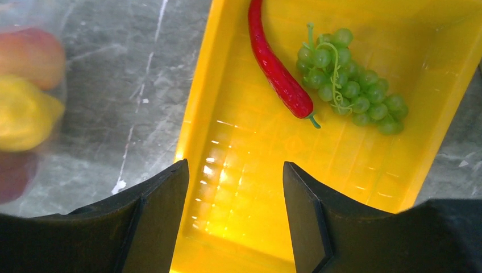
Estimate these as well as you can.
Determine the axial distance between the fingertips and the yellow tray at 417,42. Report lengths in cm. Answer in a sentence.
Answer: The fingertips would come level with the yellow tray at 417,42 after a forward move of 17.2 cm.
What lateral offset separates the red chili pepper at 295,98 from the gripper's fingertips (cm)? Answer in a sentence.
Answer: Seen from the wrist camera, the red chili pepper at 295,98 is offset from the fingertips by 5.9 cm to the right.
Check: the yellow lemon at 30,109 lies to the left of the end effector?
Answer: Yes.
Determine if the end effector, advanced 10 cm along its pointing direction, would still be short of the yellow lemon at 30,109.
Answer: No.
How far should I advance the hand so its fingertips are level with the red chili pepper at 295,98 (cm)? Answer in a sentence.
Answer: For the fingertips to be even with the red chili pepper at 295,98, the arm must advance 12.2 cm.
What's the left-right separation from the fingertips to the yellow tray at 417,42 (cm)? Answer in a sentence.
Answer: In the left-right direction, the yellow tray at 417,42 is displaced from the claw by 19.6 cm to the right.
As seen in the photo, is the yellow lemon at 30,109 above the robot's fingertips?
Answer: Yes.
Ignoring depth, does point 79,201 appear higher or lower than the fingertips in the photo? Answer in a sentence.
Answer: Point 79,201 is lower in the photo.
